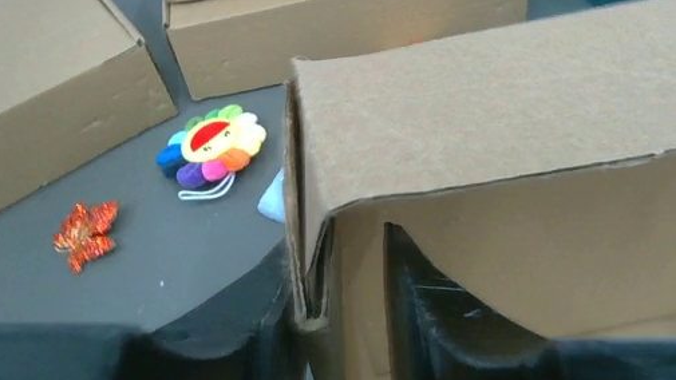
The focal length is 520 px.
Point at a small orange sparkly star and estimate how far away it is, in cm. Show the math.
Pixel: (83, 237)
Edge pixels: (61, 251), (118, 209)
Size in pixels = √((118 − 61)² + (251 − 209)²) = 71 px
Real size ≈ 4.2 cm
Distance = focal length × real size ÷ size in pixels = 520 × 4.2 ÷ 71 = 30.8 cm
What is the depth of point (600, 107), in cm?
10.0
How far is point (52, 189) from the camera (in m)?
0.349
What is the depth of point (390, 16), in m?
0.370
